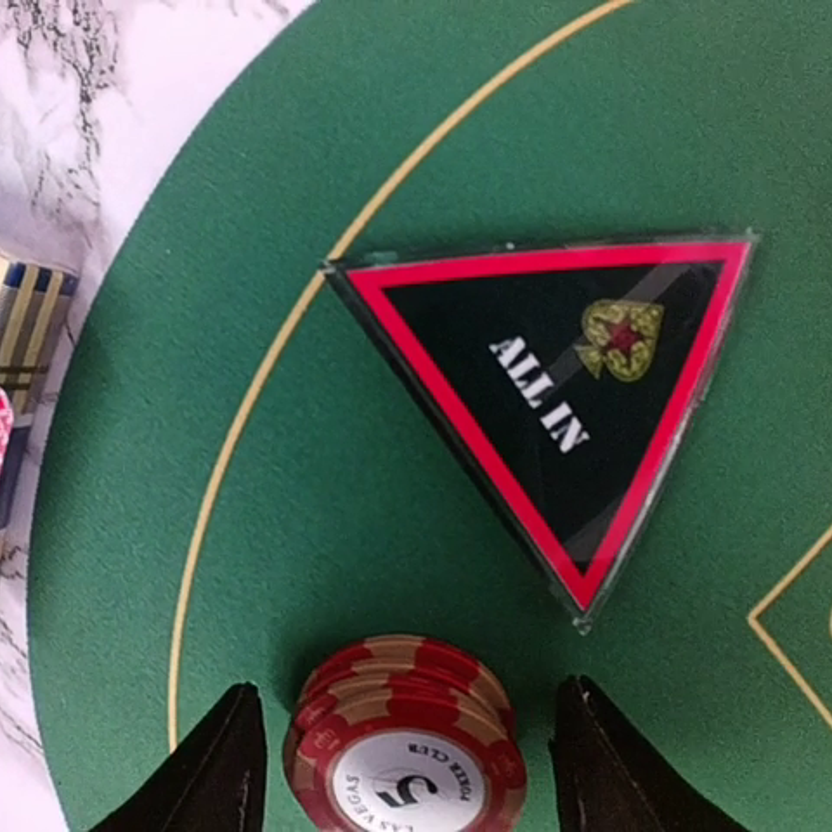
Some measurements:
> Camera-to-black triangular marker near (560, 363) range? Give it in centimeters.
8.2 centimetres
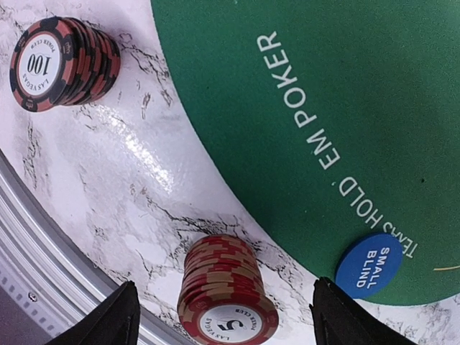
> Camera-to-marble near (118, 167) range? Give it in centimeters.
12.3 centimetres
